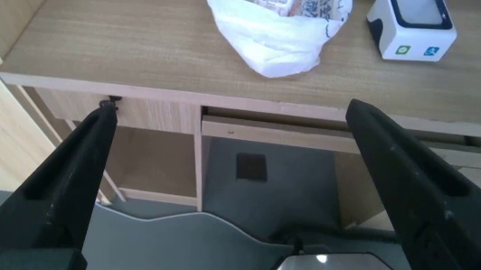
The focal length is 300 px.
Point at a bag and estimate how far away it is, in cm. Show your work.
Position in the image: (278, 41)
Opposite edges: (214, 17), (348, 17)
Size in pixels = 348 − 214 = 134 px
Actual size ≈ 19.1 cm
Distance from the camera = focal length × actual size ÷ size in pixels = 300 × 19.1 ÷ 134 = 42.8 cm
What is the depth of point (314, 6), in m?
0.52
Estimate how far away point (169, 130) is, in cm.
54.6
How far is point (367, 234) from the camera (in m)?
0.99
